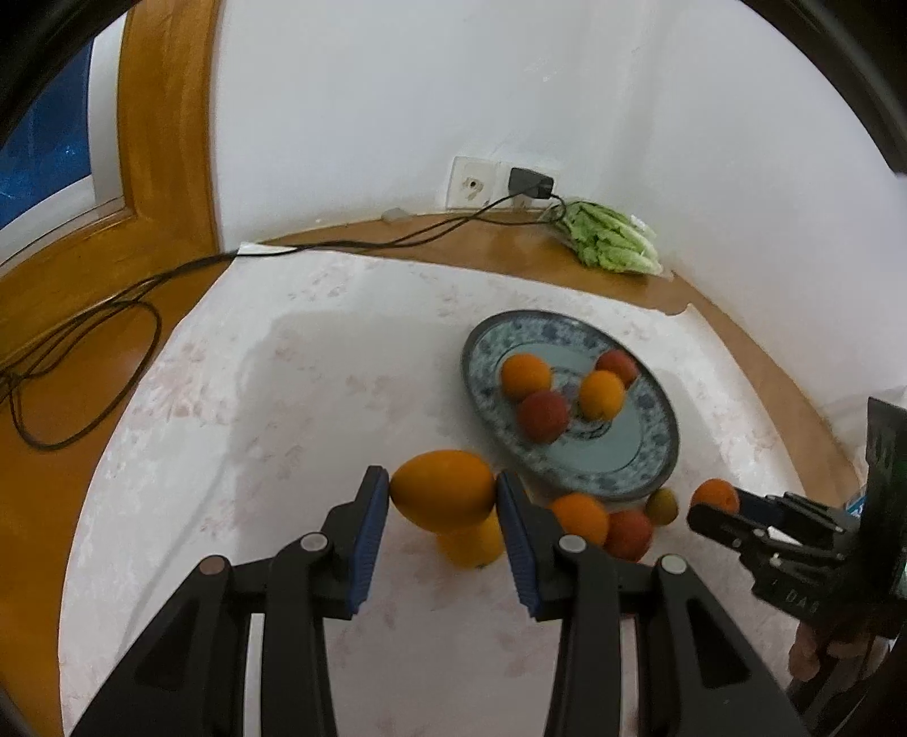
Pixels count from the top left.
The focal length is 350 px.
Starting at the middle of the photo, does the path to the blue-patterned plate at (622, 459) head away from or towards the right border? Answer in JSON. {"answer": "towards"}
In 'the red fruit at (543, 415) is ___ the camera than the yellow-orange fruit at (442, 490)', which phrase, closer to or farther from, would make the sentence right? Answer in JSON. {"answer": "farther from"}
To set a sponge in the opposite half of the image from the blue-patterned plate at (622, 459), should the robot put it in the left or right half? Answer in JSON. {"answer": "left"}
